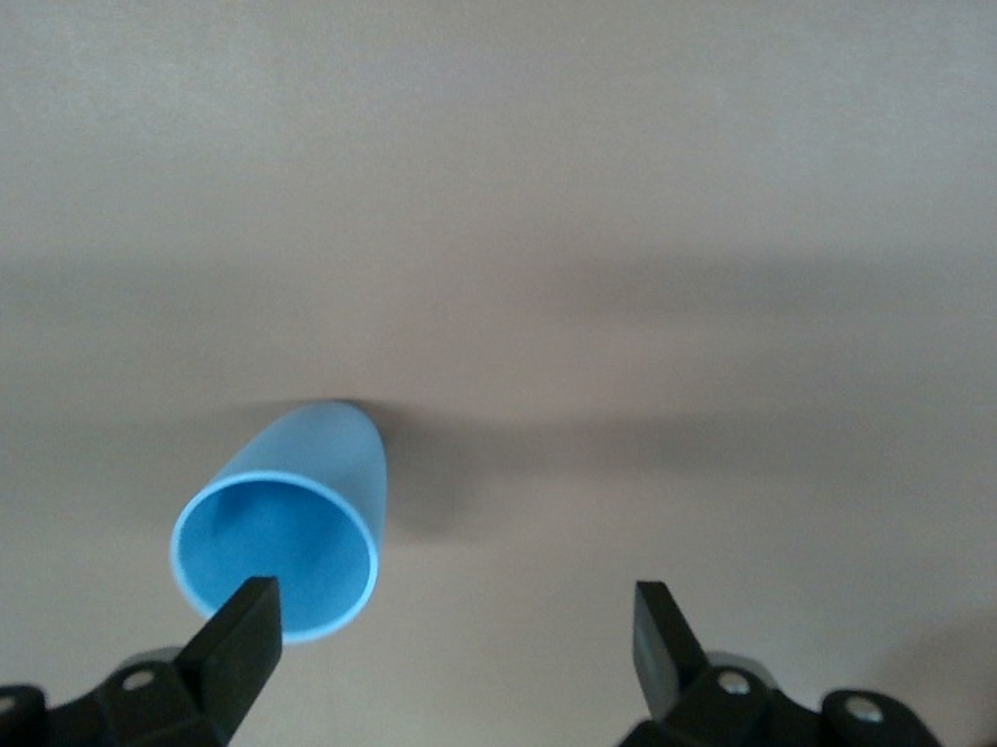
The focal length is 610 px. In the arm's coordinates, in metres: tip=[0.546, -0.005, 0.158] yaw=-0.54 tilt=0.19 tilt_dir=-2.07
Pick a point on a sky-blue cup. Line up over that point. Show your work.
Sky-blue cup: at (292, 512)
Going straight down, the gripper lands at: (476, 396)
Gap right in the picture ≈ -0.094 m
Gap up in the picture ≈ -0.052 m
Picture right, in the arm's axes = (cos(yaw), sin(yaw)) = (cos(-0.54), sin(-0.54)) = (0.858, -0.514)
Picture up, in the arm's axes = (-sin(yaw), cos(yaw)) = (0.514, 0.858)
Move = gap right * picture right + gap up * picture up = -0.094 * (0.858, -0.514) + (-0.052) * (0.514, 0.858) = (-0.107, 0.004) m
Target = tip + move = (0.546, -0.005) + (-0.107, 0.004) = (0.439, -0.001) m
Distance to move = sqrt((-0.107)^2 + 0.004^2) = 0.107 m
Already lined up (within 0.02 m)? 0.107 >= 0.02, so no
